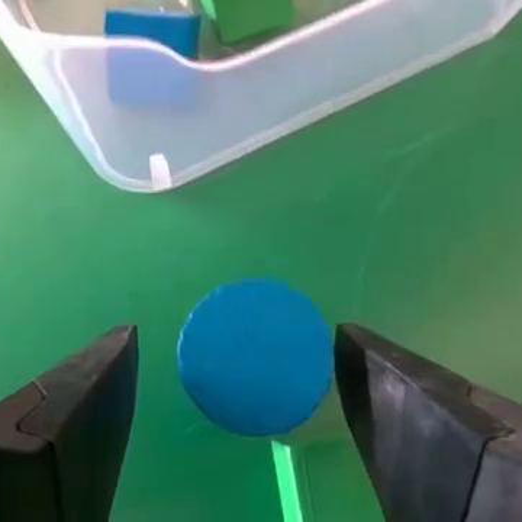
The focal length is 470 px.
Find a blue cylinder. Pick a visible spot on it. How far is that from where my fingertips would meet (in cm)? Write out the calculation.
Where the fingertips would meet: pixel (242, 347), depth ≈ 11.0 cm
Blue cylinder: pixel (255, 357), depth ≈ 9.6 cm
Forward = object depth − fingertip depth = 9.6 − 11.0 = -1.4 cm
Right of the fingertips ≈ 0.2 cm
Down from the fingertips ≈ 0.0 cm
Total distance = √(forward² + right² + down²) = √((-1.4)² + 0.2² + 0.0²) = 1.4 cm
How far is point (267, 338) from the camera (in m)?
0.097
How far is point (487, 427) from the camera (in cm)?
6.2
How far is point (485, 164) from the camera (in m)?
0.165
